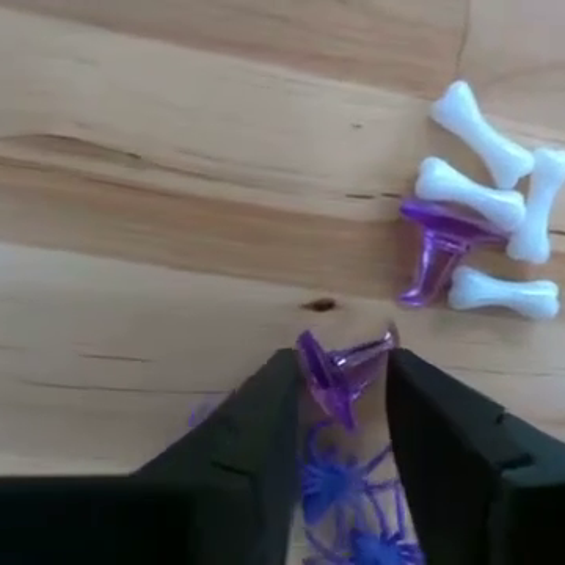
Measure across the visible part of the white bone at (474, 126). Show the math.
Physical size ≈ 2.5 cm
Edges: (445, 95), (521, 176)
Size in the image = √((521 − 445)² + (176 − 95)²) = 111 px
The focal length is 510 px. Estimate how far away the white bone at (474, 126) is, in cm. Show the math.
Distance = focal length × physical size / size in the image = 510 × 2.5 / 111 = 11.5 cm
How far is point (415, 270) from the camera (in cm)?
11.3
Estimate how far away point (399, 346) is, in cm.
11.5
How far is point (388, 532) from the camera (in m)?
0.118
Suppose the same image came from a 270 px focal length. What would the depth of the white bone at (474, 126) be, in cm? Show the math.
Distance = focal length × physical size / size in the image = 270 × 2.5 / 111 = 6.1 cm
